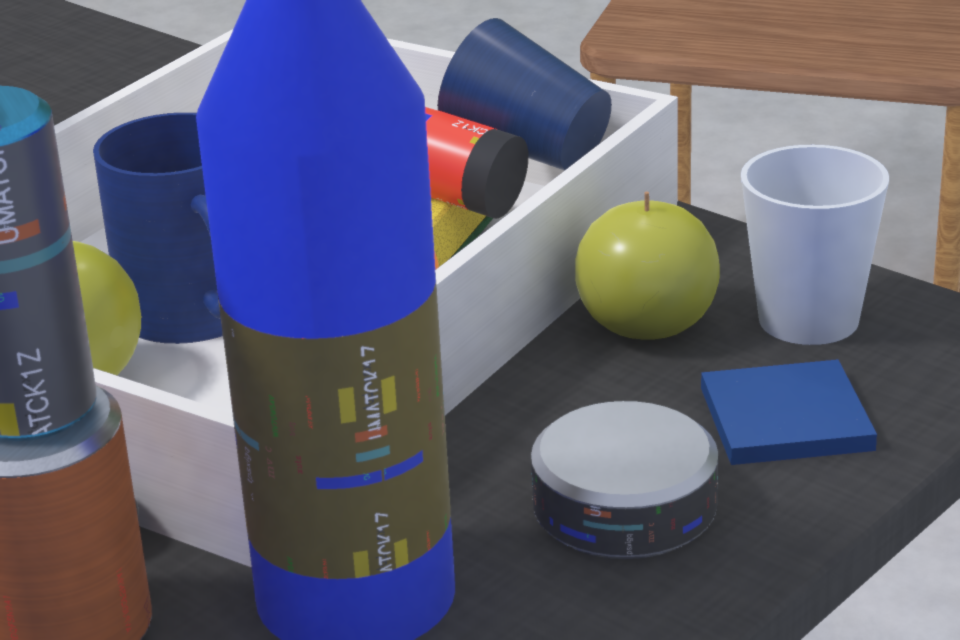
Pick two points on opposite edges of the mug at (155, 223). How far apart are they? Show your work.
Physical span ≈ 12.5 cm
Endpoints: (143, 117), (169, 343)
Apparent span = √((169 − 143)² + (343 − 117)²) = 227 px
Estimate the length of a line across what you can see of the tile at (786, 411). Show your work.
Physical span ≈ 7.3 cm
Endpoints: (713, 419), (861, 404)
Apparent span = √((861 − 713)² + (419 − 404)²) = 149 px
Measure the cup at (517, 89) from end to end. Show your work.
Physical span ≈ 9.6 cm
Endpoints: (453, 56), (603, 135)
Apparent span = √((603 − 453)² + (135 − 56)²) = 170 px
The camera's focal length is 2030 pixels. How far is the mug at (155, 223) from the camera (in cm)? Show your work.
Depth = focal length × physical span ÷ apparent span = 2030 × 12.5 ÷ 227 = 111.8 cm
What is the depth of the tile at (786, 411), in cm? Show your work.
Depth = focal length × physical span ÷ apparent span = 2030 × 7.3 ÷ 149 = 99.5 cm
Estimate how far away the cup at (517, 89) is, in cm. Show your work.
Depth = focal length × physical span ÷ apparent span = 2030 × 9.6 ÷ 170 = 114.6 cm
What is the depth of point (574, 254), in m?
1.100
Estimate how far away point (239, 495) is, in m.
0.898
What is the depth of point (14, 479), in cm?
79.8
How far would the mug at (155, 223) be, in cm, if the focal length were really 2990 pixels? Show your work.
Depth = focal length × physical span ÷ apparent span = 2990 × 12.5 ÷ 227 = 164.6 cm
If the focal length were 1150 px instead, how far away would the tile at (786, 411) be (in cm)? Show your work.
Depth = focal length × physical span ÷ apparent span = 1150 × 7.3 ÷ 149 = 56.3 cm
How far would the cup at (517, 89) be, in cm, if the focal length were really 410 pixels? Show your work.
Depth = focal length × physical span ÷ apparent span = 410 × 9.6 ÷ 170 = 23.2 cm
